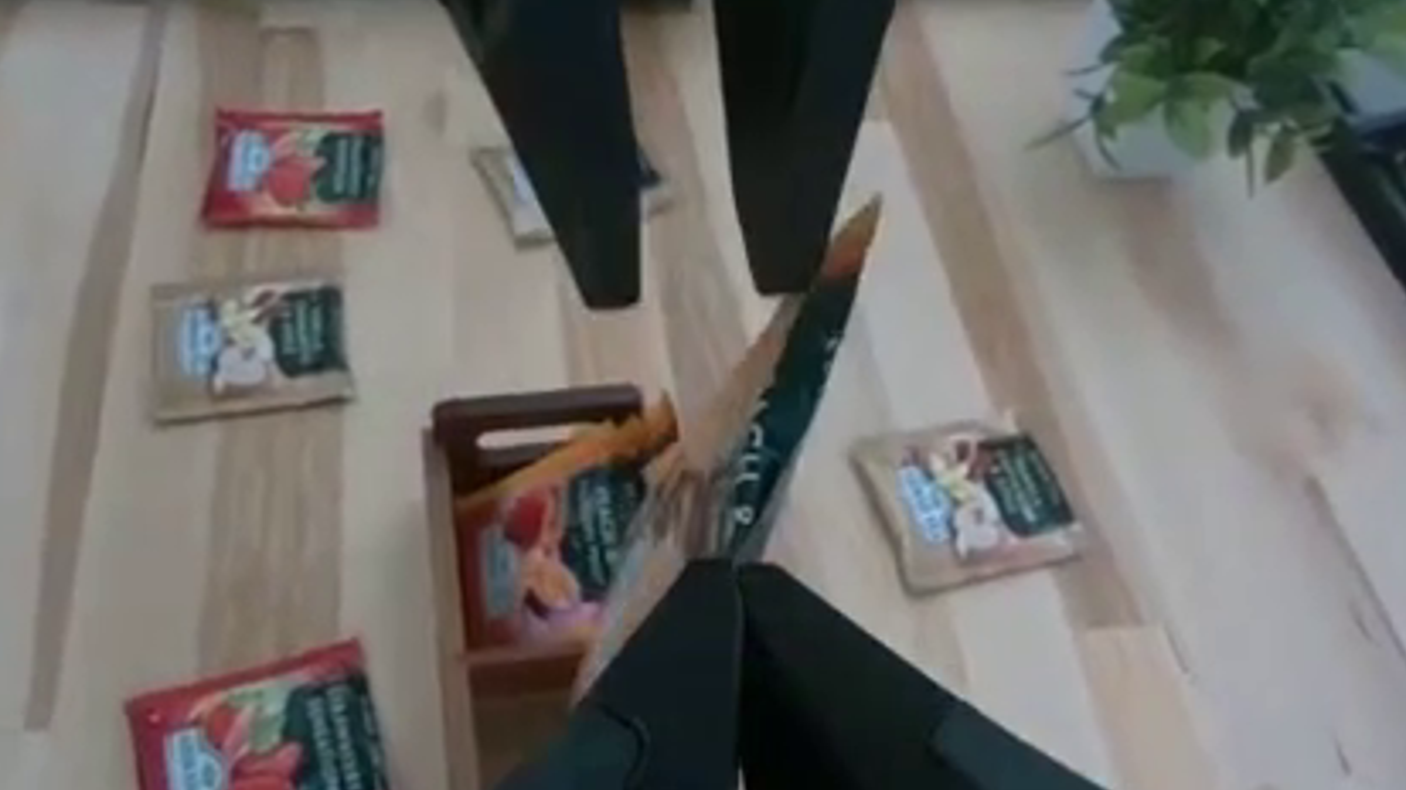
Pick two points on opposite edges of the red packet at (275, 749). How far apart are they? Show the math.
Actual span ≈ 7.3 cm
Endpoints: (142, 774), (376, 731)
Span in pixels = √((376 − 142)² + (774 − 731)²) = 238 px
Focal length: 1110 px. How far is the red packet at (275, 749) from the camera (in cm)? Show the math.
Depth = focal length × actual span / span in pixels = 1110 × 7.3 / 238 = 34.0 cm
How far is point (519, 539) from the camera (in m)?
0.364
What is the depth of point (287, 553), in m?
0.395
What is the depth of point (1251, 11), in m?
0.445
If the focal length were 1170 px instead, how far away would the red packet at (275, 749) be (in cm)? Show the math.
Depth = focal length × actual span / span in pixels = 1170 × 7.3 / 238 = 35.9 cm
